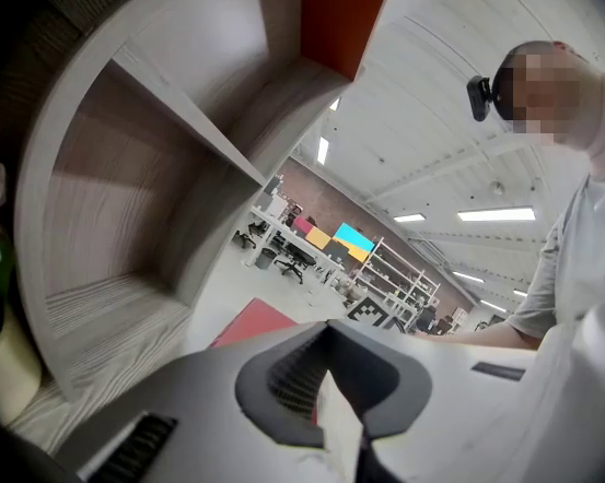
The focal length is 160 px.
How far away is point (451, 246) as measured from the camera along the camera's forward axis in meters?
3.342

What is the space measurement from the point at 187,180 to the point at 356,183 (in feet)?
15.715

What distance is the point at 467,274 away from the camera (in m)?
3.258

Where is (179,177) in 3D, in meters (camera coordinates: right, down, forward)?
(-0.205, -0.105, 0.235)

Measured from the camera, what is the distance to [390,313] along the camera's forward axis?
236 millimetres

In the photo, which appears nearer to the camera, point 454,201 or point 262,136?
point 262,136

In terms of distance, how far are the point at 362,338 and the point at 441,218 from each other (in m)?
4.189

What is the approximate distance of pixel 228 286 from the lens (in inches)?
64.18

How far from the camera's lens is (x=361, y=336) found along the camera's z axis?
7.8 centimetres

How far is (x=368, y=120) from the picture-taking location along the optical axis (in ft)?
6.860

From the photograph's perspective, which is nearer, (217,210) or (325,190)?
(217,210)

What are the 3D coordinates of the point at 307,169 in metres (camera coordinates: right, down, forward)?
(0.142, -2.144, 4.694)

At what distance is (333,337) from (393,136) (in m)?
2.886

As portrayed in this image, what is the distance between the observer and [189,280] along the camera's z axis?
27.4 centimetres

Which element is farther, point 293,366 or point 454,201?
point 454,201

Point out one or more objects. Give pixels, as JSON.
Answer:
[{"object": "red book", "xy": [251, 319]}]

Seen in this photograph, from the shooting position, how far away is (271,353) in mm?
66

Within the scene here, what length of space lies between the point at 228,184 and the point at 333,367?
280 mm
